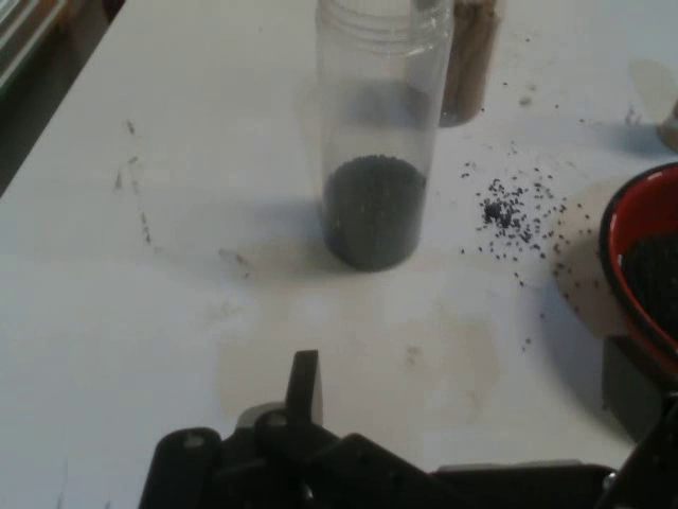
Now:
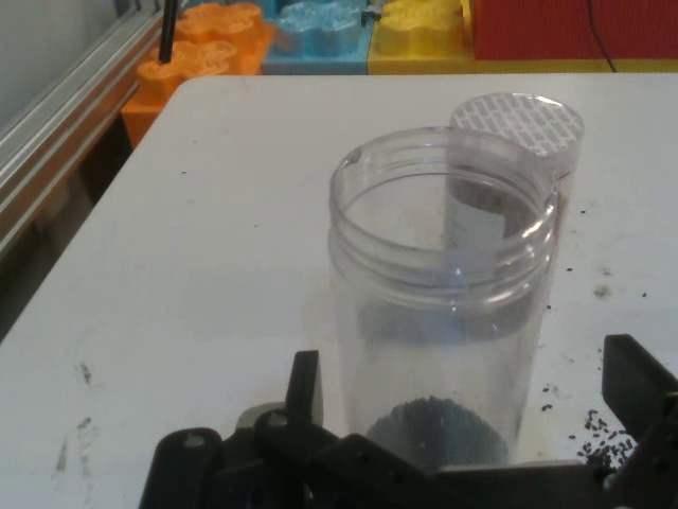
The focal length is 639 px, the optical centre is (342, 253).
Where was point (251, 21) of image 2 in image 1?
out of view
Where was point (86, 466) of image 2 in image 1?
[137, 187]
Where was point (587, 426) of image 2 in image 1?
[490, 189]
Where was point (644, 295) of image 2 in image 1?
[557, 106]
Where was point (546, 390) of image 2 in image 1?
[467, 165]
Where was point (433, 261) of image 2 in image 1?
[376, 25]
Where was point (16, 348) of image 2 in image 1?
[75, 106]
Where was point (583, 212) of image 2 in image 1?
[527, 40]
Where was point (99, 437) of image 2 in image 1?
[144, 170]
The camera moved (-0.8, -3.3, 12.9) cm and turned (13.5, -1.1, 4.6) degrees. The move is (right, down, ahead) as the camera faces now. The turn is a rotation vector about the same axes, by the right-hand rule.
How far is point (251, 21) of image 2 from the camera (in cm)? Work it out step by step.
Same point in image 1: out of view, so can't triangulate
Depth by eye ≈ 90.5 cm
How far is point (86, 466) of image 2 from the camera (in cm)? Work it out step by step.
Same point in image 1: (137, 187)
Lens distortion: small
With the camera's turn undone = (137, 187) rotated by (-13.5, 1.1, -4.6) degrees = (151, 354)
Shift in y = 354 − 466 = -112 px
Pixels from centre = 354 − 253 = 101 px
Depth = (focal length × move down − pixels from centre × move ahead) / shift = (639 × (-3.3) − 101 × 12.9) / (-112) = (-2108.7 − 1302.9) / (-112) = -3411.6 / (-112) = 30.5 cm
